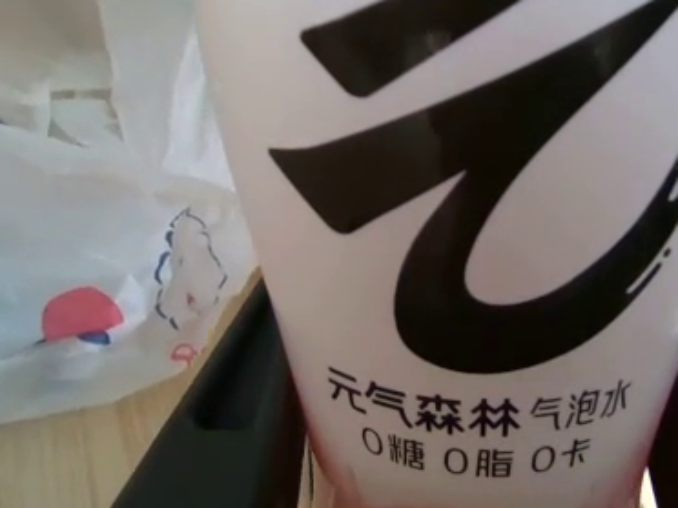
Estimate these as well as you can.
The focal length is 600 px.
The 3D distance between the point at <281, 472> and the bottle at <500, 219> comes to 4.7 cm.
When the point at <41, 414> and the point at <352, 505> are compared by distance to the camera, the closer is the point at <352, 505>.
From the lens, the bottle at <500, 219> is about 5.8 cm away.
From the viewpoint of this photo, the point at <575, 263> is 6.0 cm away.
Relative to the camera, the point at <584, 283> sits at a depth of 6.1 cm.
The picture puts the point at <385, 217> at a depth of 6.1 cm.
